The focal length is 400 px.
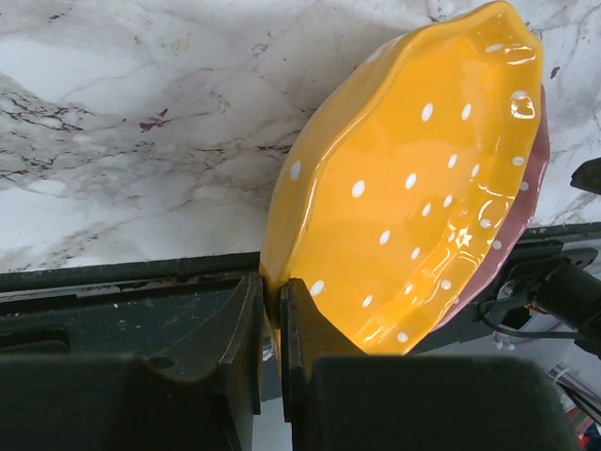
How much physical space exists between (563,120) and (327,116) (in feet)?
1.001

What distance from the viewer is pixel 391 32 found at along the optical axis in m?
0.217

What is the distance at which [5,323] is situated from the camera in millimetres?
193

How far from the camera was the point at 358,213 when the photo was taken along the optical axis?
0.185 metres

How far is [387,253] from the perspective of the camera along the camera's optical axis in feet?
0.716

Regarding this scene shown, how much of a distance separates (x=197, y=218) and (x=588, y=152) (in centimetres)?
38.6

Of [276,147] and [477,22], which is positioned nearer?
[477,22]

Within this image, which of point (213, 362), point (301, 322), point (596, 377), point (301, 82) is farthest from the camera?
point (596, 377)

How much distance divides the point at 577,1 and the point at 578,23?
17 millimetres

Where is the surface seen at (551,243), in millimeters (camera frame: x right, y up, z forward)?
(288, -21, 463)

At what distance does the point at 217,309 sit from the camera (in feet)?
0.847

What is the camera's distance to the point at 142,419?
3.4cm

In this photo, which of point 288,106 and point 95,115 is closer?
point 95,115

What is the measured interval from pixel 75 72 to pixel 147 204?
0.067 m

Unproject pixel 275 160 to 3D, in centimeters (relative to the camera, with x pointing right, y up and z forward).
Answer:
(-1.4, 3.5, 22.2)

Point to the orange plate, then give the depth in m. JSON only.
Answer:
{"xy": [413, 188], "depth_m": 0.210}

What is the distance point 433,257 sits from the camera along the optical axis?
26.0 cm

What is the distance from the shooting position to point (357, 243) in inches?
7.65
